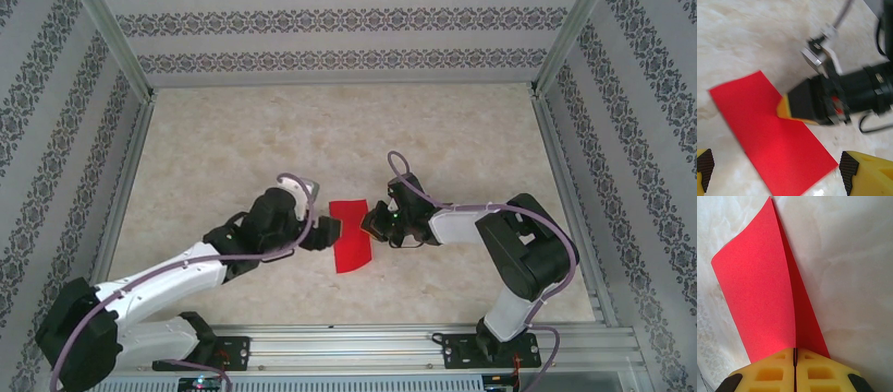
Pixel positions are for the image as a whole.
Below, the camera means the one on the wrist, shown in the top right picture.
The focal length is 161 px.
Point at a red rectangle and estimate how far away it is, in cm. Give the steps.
Location: (770, 143)
Edges: (729, 81), (811, 186)
Span in the image = sqrt((811 - 729)^2 + (186 - 81)^2) = 133 px
Actual span: about 19.8 cm
Depth = focal length * actual span / span in the image = 161 * 19.8 / 133 = 24.0 cm
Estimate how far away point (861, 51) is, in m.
0.417
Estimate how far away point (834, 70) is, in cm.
18.1
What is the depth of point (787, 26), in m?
0.351
